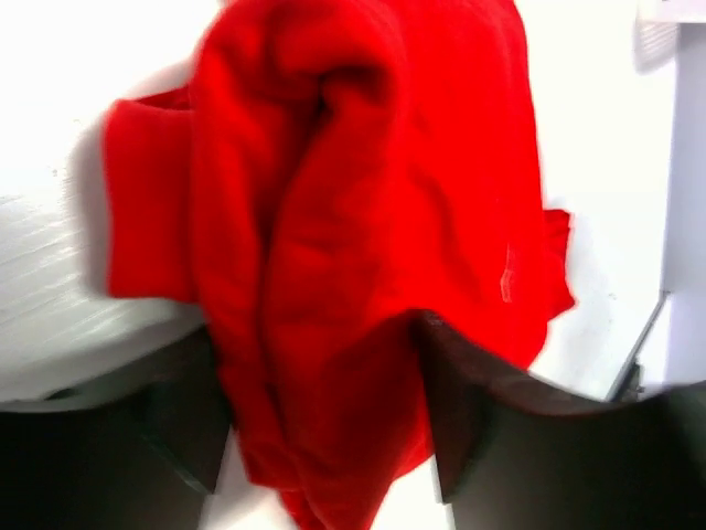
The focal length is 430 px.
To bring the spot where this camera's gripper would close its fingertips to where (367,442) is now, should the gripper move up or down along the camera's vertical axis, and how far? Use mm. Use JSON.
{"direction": "down", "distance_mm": 34}

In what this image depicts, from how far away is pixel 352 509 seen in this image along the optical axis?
0.134 m

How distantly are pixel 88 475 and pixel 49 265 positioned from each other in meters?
0.070

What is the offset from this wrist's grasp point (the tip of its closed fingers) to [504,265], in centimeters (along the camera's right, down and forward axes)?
(6.8, -1.8, 2.0)

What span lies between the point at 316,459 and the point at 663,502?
0.098 metres

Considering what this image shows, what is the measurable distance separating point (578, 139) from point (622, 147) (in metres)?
0.115

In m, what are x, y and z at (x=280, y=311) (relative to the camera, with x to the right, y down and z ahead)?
(-0.016, 0.011, 0.107)

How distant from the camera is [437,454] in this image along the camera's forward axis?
11.7 cm

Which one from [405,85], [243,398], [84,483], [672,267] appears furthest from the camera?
[672,267]

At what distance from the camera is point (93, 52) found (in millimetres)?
111

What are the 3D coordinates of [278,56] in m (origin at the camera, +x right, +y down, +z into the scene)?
(-0.014, -0.044, 0.089)

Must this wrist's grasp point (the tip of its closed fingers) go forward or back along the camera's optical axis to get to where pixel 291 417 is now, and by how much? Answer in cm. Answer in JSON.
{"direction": "back", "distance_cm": 3.2}

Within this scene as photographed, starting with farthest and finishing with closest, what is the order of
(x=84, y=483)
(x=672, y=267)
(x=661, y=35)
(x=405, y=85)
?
1. (x=672, y=267)
2. (x=661, y=35)
3. (x=405, y=85)
4. (x=84, y=483)

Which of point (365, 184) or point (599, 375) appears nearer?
point (365, 184)

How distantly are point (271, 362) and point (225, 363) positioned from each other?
1.4 cm

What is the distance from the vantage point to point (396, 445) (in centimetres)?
13.3

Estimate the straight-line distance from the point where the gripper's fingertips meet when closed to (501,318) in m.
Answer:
0.073

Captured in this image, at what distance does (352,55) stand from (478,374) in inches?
2.76

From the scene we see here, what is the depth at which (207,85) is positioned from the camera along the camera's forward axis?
0.303ft

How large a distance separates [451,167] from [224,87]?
75mm

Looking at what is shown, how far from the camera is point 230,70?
92 mm

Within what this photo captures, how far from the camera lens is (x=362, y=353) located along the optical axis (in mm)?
119

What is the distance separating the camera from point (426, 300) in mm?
141

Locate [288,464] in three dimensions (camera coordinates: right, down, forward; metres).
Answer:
(-0.017, 0.059, 0.130)

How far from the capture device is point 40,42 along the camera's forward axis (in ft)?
0.340

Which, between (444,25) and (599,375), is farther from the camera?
(599,375)
